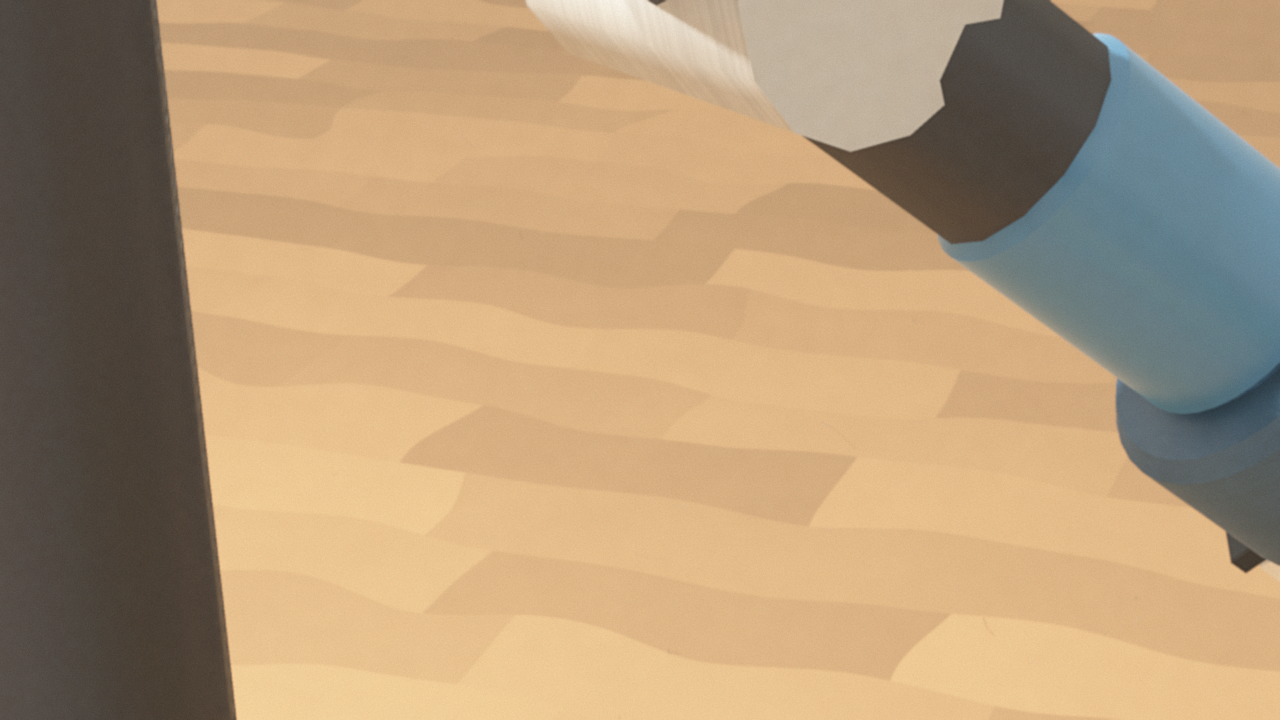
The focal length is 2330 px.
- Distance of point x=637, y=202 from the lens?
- By my estimate, point x=637, y=202 is 124.0 cm from the camera.
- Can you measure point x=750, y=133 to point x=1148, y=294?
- The segment joining point x=750, y=133 and point x=1148, y=294 has a length of 89.6 cm.
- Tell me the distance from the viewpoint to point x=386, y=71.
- The estimated depth of point x=386, y=71 from the camera is 148.9 cm.
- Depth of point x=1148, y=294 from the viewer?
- The picture puts point x=1148, y=294 at a depth of 46.1 cm.
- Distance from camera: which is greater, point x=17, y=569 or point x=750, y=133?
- Of point x=17, y=569 and point x=750, y=133, the more distant from the viewpoint is point x=750, y=133.
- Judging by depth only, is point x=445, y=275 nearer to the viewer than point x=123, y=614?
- no
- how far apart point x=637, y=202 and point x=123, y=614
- The segment joining point x=637, y=202 and point x=123, y=614 has a length of 98.4 cm.
